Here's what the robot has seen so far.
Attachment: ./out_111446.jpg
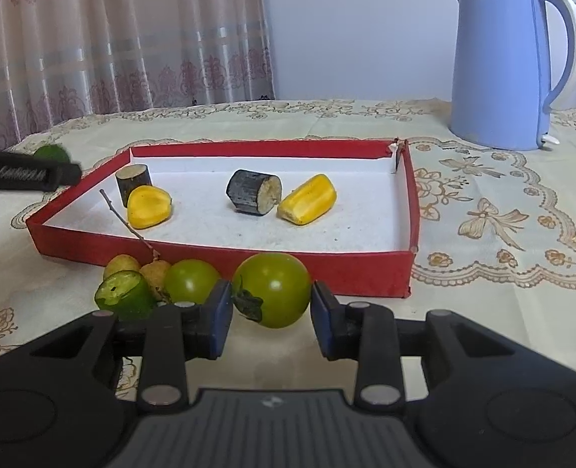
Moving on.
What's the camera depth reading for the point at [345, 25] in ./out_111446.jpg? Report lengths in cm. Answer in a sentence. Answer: Measured from the camera, the point at [345, 25] in ./out_111446.jpg is 116.6 centimeters away.
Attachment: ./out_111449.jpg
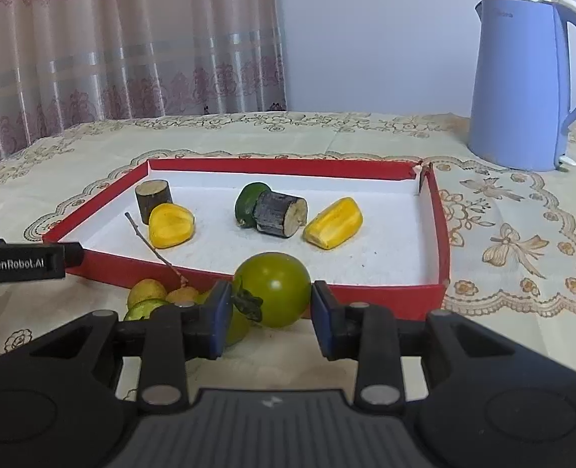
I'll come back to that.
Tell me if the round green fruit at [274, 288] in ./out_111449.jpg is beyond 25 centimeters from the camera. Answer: no
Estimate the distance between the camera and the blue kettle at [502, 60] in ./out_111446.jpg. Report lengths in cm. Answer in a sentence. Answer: Relative to the camera, the blue kettle at [502, 60] in ./out_111446.jpg sits at a depth of 38.2 centimeters.
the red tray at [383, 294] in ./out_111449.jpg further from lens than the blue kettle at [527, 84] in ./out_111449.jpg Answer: no
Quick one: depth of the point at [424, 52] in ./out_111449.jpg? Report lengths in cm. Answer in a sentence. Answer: Measured from the camera, the point at [424, 52] in ./out_111449.jpg is 108.4 centimeters away.
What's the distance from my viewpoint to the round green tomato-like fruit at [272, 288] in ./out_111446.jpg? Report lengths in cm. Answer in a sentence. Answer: The round green tomato-like fruit at [272, 288] in ./out_111446.jpg has a depth from the camera of 13.6 centimeters.
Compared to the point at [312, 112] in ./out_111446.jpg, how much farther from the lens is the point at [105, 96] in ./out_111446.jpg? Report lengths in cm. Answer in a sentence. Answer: Subtracting the depth of the point at [312, 112] in ./out_111446.jpg from that of the point at [105, 96] in ./out_111446.jpg gives 42.1 centimeters.
